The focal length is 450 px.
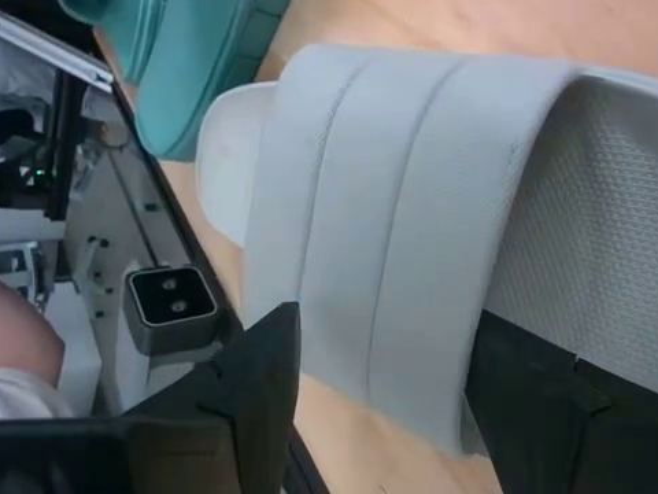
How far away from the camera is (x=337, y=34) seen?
0.199m

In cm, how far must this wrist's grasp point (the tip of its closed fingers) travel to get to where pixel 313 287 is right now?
2.1

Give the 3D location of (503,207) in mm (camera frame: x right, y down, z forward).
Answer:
(33, -7, 83)

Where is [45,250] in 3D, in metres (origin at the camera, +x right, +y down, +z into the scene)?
(-2.030, 0.025, 3.265)

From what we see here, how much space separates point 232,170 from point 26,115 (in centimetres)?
260.5

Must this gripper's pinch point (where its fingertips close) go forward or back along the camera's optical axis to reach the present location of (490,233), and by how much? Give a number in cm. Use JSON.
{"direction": "back", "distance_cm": 2.4}

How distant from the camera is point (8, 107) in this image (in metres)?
2.165

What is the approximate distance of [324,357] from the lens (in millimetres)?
118

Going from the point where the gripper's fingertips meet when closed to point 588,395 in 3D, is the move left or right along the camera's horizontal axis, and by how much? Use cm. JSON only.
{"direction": "right", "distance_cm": 2.3}

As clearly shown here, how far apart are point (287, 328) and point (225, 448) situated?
0.036 meters

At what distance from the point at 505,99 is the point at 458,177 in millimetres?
17

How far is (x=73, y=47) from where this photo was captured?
481mm

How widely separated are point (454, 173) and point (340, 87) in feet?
0.127

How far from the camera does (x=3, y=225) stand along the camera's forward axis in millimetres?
2903

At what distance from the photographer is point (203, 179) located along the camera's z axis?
9.29 inches

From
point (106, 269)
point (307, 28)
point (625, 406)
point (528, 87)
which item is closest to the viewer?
point (625, 406)

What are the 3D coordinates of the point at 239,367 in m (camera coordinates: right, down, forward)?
(-0.014, 0.019, 0.072)

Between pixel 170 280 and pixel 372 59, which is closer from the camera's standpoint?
pixel 372 59

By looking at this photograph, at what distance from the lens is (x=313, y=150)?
0.365 ft

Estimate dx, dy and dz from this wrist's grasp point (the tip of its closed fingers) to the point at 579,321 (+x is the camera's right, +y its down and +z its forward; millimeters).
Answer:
(49, 1, 2)

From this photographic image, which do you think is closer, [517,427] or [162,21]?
[517,427]

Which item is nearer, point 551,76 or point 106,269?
point 551,76

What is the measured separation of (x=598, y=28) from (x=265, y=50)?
6.82 inches

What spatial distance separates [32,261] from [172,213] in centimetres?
307.7

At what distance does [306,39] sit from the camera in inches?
8.51

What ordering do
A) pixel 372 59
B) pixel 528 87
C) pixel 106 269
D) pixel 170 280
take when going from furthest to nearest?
1. pixel 106 269
2. pixel 170 280
3. pixel 372 59
4. pixel 528 87

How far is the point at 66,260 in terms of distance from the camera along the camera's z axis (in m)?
3.570
